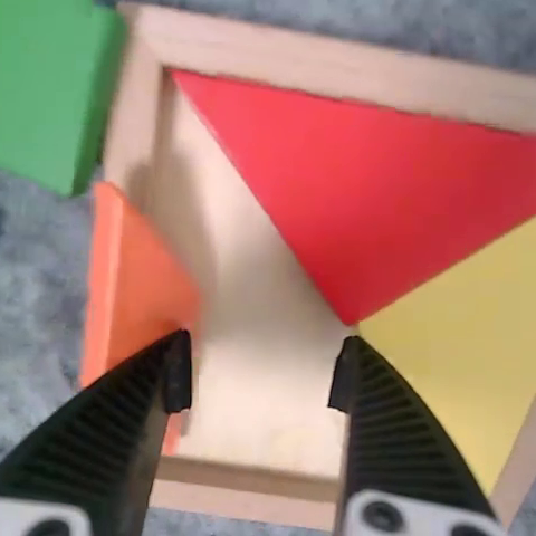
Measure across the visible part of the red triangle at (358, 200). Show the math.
Physical size ≈ 4.8 cm
Endpoints: (337, 313), (377, 106)
Size in the image = √((377 − 337)² + (313 − 106)²) = 211 px
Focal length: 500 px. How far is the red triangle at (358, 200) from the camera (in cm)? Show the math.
Distance from the camera = focal length × physical size ÷ size in the image = 500 × 4.8 ÷ 211 = 11.4 cm
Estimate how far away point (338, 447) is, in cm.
14.2
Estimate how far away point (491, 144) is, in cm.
10.8
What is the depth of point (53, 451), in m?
0.085
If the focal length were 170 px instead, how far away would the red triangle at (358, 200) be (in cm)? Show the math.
Distance from the camera = focal length × physical size ÷ size in the image = 170 × 4.8 ÷ 211 = 3.9 cm
